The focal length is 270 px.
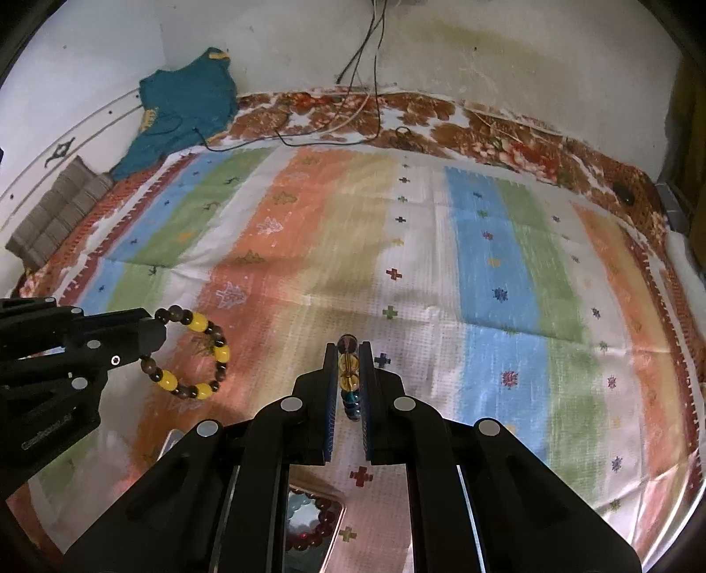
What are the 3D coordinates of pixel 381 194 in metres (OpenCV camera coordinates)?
(0.050, -0.159, 0.440)

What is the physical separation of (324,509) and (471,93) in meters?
1.019

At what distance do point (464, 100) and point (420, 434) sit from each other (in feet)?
3.082

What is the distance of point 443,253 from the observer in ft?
1.165

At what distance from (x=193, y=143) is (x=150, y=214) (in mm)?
340

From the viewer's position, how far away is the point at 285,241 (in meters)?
0.369

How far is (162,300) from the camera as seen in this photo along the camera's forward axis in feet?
0.979

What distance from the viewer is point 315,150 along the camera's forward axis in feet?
1.782

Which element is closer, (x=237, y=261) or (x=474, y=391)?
(x=474, y=391)

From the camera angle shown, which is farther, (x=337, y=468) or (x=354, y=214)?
(x=354, y=214)

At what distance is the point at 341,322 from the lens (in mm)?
291

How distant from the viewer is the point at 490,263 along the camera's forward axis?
0.347 m

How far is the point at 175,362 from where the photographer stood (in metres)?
0.248

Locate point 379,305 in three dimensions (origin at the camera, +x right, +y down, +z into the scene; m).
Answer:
(0.030, 0.019, 0.301)

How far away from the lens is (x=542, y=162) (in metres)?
0.553

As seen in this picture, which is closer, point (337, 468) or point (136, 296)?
point (337, 468)

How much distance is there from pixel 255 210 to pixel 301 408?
0.401 meters

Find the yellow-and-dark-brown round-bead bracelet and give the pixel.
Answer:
(193,355)
